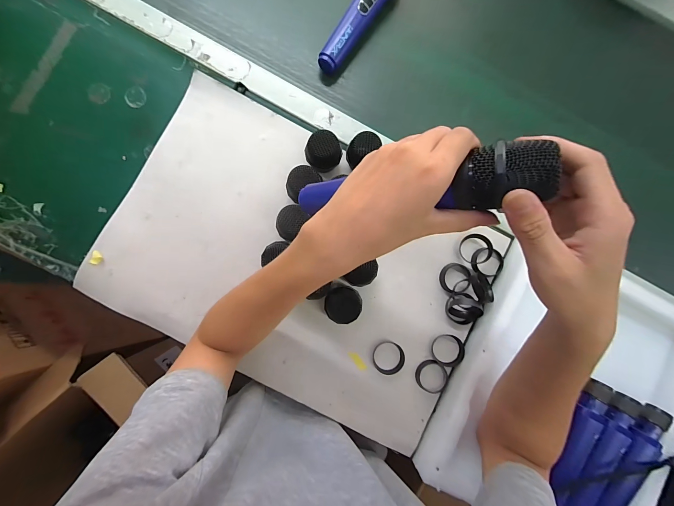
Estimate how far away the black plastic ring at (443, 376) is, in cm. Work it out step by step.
Opposite edges: (431, 359), (431, 394)
True size: about 4.9 cm
Size in the image = 394 - 359 = 35 px
Focal length: about 290 px
Depth = focal length * true size / size in the image = 290 * 4.9 / 35 = 40.6 cm
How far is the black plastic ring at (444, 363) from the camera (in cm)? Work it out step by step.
Opposite edges: (430, 350), (465, 350)
True size: about 4.8 cm
Size in the image = 465 - 430 = 35 px
Depth = focal length * true size / size in the image = 290 * 4.8 / 35 = 39.8 cm
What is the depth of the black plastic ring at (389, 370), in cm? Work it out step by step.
Opposite edges: (388, 340), (388, 375)
True size: about 4.9 cm
Size in the image = 375 - 340 = 35 px
Depth = focal length * true size / size in the image = 290 * 4.9 / 35 = 40.6 cm
